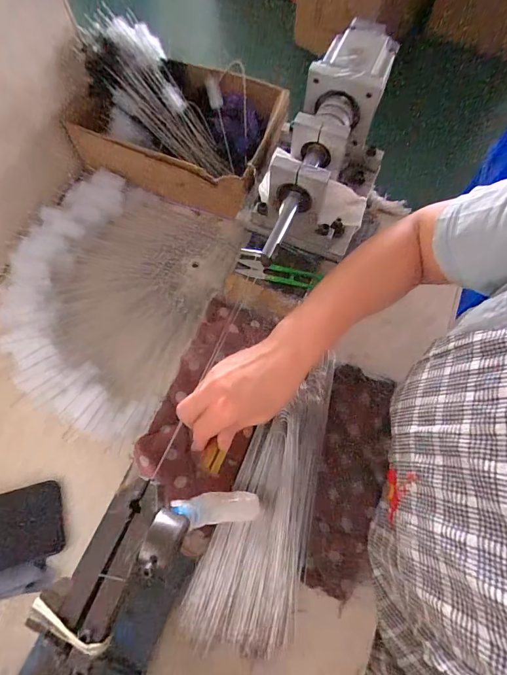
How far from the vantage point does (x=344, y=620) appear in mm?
377

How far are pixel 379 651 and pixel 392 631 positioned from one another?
5.3cm

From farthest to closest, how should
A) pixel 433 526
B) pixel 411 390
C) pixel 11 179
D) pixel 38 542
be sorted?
pixel 11 179 → pixel 38 542 → pixel 411 390 → pixel 433 526

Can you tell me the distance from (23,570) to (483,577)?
0.42 m

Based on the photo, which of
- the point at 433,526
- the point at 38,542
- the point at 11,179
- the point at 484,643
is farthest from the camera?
the point at 11,179

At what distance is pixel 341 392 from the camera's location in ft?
1.50

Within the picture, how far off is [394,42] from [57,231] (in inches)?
19.13

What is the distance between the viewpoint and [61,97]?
19.99 inches

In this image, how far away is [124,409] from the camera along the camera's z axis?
436 mm

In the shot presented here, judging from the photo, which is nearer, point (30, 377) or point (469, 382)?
point (469, 382)

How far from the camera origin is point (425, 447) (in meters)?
0.27

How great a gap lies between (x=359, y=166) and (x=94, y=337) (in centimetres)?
41.1

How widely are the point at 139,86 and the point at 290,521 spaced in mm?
613

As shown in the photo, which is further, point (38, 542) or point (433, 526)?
point (38, 542)

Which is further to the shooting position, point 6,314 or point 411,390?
point 6,314

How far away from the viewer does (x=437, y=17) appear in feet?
1.23

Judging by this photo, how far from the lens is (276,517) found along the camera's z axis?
1.269ft

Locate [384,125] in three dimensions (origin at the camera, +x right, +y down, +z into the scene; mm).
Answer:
(160, -260, 451)

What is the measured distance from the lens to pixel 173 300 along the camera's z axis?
0.51m

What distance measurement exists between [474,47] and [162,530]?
0.56 meters

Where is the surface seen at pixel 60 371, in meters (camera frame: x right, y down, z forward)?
(-0.227, 0.040, 0.436)

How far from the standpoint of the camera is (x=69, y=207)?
0.53 metres

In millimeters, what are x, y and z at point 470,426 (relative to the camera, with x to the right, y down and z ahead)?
(140, 57, 239)
